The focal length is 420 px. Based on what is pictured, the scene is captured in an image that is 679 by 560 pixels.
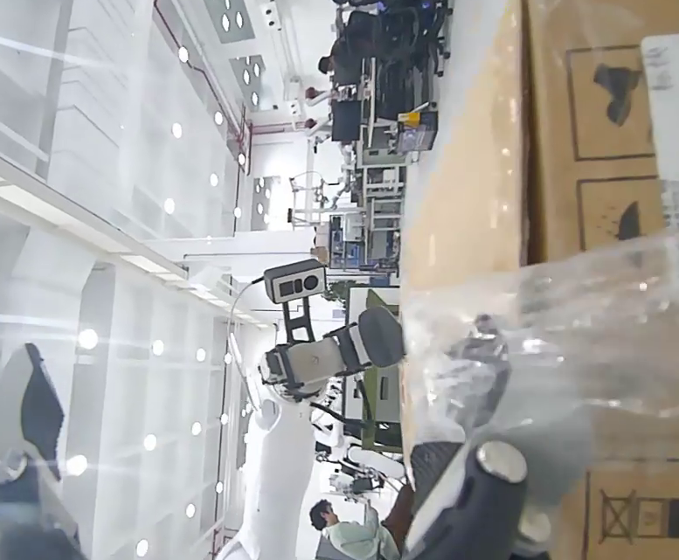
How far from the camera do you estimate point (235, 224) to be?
6.701 m

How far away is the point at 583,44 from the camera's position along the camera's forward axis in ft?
0.436

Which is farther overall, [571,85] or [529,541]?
[571,85]

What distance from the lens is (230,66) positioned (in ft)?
21.491

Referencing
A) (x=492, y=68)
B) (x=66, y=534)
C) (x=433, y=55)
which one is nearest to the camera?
(x=66, y=534)

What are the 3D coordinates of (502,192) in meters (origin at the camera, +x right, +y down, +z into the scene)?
(0.052, -0.028, 0.149)

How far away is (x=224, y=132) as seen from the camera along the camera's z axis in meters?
6.638

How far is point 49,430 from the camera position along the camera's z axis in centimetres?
8.5

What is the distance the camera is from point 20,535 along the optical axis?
0.053m

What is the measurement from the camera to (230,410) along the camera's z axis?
6.732m

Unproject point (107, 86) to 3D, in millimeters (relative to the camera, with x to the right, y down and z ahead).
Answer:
(-2582, -2191, 4406)

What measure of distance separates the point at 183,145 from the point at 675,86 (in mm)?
6711

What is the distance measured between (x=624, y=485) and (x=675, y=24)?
0.419 feet

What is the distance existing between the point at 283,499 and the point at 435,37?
16.137 ft

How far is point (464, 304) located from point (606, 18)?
0.313 feet

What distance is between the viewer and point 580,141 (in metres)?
0.130

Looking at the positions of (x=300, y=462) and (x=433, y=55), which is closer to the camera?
(x=300, y=462)

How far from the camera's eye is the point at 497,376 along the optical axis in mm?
89

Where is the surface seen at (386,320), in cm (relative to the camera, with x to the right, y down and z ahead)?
(4.2, 4.0, 41.7)

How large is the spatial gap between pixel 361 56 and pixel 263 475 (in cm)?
504.5

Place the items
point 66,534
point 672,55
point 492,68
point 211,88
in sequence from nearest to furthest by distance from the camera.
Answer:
1. point 66,534
2. point 672,55
3. point 492,68
4. point 211,88

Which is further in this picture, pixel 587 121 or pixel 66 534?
pixel 587 121

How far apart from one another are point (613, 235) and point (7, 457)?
0.510 feet
